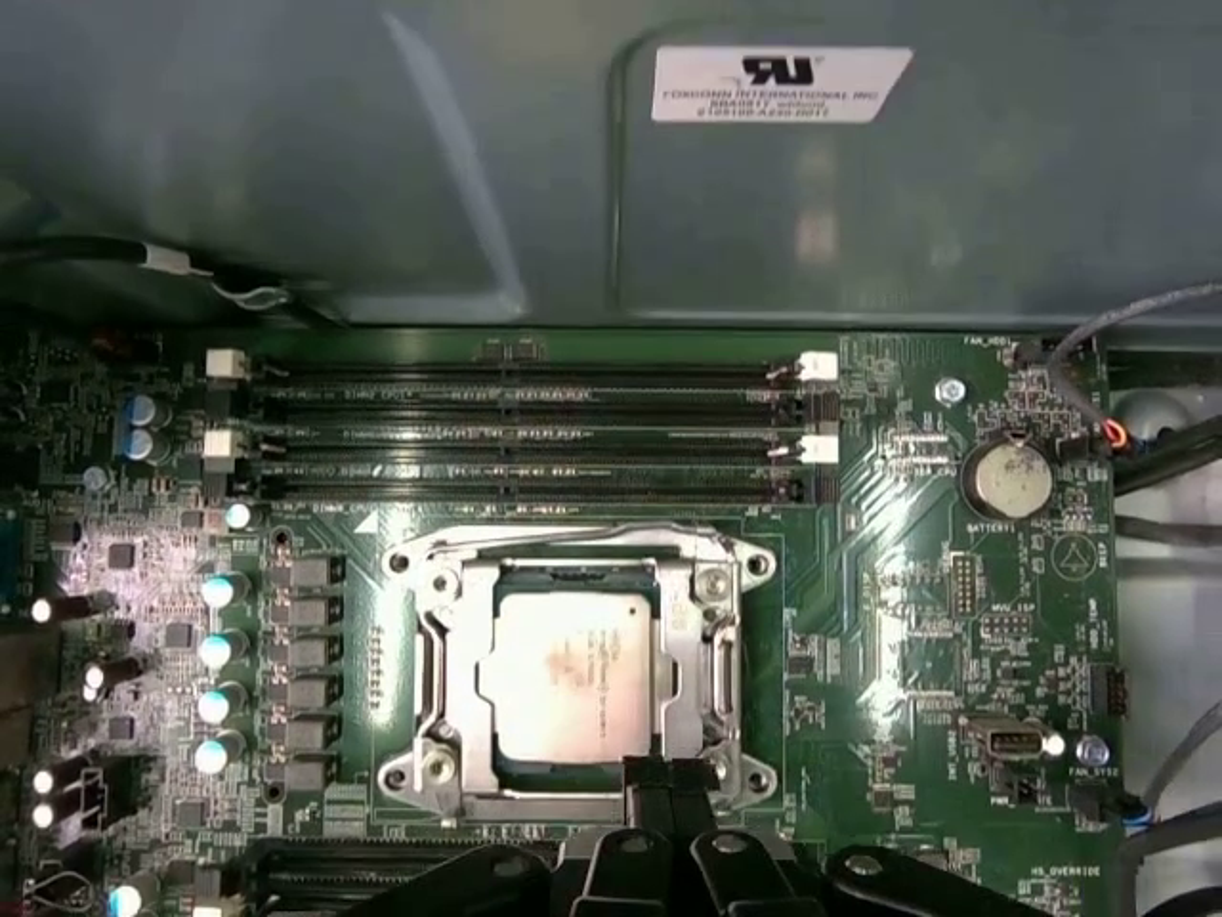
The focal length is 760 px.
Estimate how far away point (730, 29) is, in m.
0.083
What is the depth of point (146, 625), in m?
0.198
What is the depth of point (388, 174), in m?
0.125
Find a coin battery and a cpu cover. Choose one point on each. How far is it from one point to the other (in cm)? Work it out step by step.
Coin battery: at (1005, 476), depth ≈ 19.5 cm
Cpu cover: at (442, 650), depth ≈ 19.3 cm
Gap in the image plane ≈ 15.2 cm
Depth gap = 19.5 - 19.3 = 0.2 cm
Total distance = sqrt(gap in the image plane^2 + depth gap^2) = sqrt(15.2^2 + 0.2^2) = 15.2 cm
